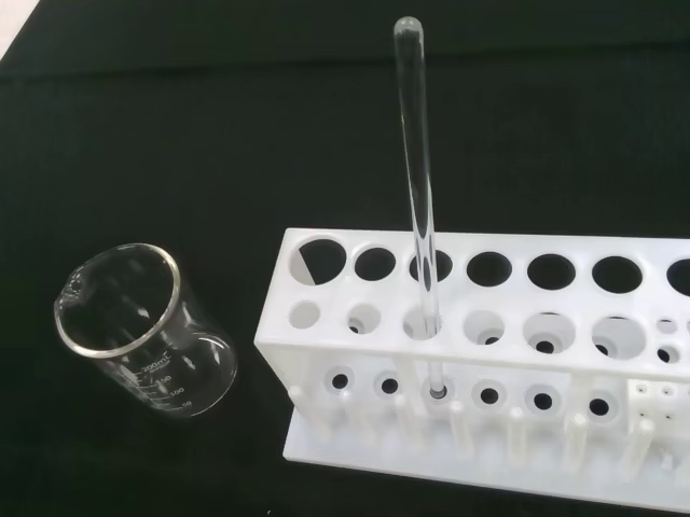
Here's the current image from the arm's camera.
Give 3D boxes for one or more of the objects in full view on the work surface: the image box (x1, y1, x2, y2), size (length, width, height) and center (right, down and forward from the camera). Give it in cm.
1. glass beaker: [54, 243, 237, 417]; [7.1, 6.5, 9.6]; [-11.0, 4.6, 38.4] cm

